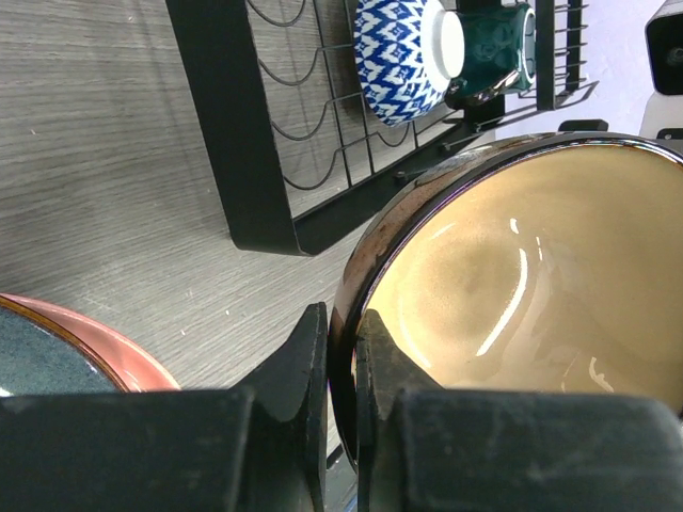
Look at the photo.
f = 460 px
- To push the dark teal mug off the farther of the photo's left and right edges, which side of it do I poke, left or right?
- Right
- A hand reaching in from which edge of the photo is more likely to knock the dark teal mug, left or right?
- Right
